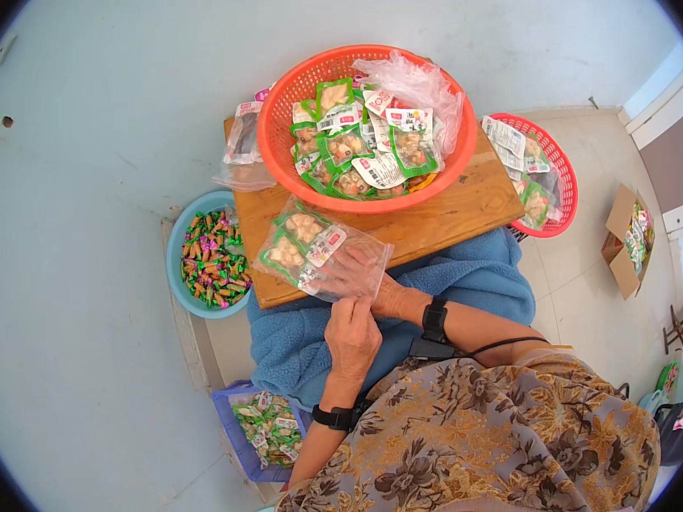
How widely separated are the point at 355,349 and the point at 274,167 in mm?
302

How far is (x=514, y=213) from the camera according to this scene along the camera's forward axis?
0.476 metres

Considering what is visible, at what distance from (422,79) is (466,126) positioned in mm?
139

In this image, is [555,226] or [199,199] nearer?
[555,226]

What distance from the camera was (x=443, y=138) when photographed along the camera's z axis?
40.7cm

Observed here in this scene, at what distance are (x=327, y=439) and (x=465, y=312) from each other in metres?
0.282

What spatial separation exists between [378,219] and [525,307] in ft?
1.136

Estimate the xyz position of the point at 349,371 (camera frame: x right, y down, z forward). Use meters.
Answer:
(0.013, 0.173, 0.365)

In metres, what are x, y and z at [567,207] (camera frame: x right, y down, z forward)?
(0.681, -0.142, 0.559)

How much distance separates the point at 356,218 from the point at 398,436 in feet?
1.251

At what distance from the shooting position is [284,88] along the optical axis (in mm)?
432

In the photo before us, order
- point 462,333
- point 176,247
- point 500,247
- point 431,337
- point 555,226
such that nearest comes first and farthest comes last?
point 462,333, point 431,337, point 500,247, point 555,226, point 176,247

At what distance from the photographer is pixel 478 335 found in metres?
0.332

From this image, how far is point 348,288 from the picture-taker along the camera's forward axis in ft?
1.424

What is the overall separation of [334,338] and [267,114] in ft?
1.328

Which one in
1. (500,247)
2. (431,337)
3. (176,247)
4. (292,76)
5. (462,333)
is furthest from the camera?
(176,247)

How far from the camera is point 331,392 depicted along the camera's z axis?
1.184 feet

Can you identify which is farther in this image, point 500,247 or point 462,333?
point 500,247

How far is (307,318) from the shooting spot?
0.509m

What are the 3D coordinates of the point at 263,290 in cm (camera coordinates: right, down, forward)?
(-15.3, 6.8, 49.9)

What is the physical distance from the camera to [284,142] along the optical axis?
484mm

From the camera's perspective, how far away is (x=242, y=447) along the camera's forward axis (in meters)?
0.802
